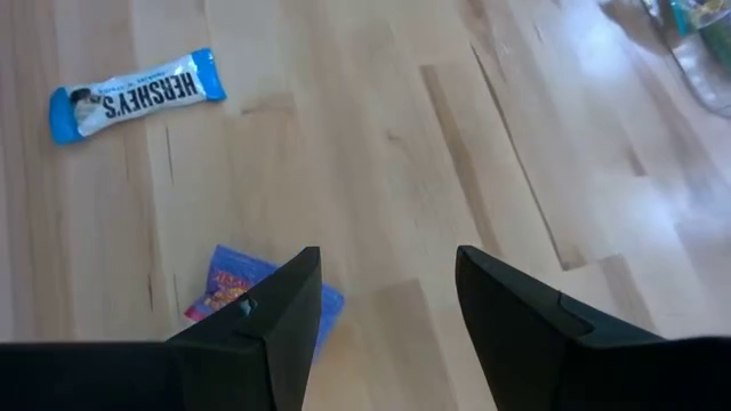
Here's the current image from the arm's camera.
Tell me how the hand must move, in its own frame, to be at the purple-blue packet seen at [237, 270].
Move the gripper 7.6 centimeters left, 4.3 centimeters down and 7.1 centimeters forward.
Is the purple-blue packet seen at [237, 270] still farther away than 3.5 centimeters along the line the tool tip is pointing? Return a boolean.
True
